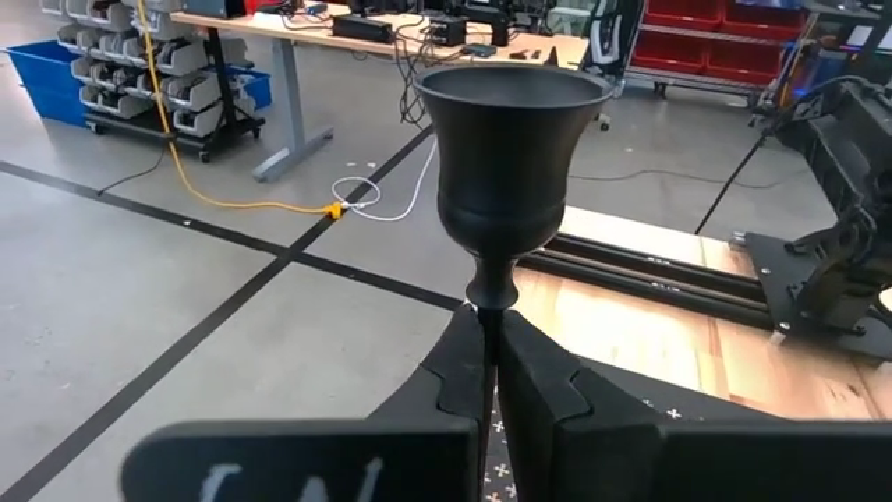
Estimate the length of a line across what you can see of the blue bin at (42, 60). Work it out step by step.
True span ≈ 43.8 cm
Opposite edges: (40, 41), (50, 117)
Apparent span = sqrt((50 - 40)^2 + (117 - 41)^2) = 77 px
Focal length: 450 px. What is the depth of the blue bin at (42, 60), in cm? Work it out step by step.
Depth = focal length * true span / apparent span = 450 * 43.8 / 77 = 256.0 cm
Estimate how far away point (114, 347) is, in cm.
148.0
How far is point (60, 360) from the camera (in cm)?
142.6
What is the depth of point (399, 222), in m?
2.201
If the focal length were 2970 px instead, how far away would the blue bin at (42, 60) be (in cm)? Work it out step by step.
Depth = focal length * true span / apparent span = 2970 * 43.8 / 77 = 1689.4 cm
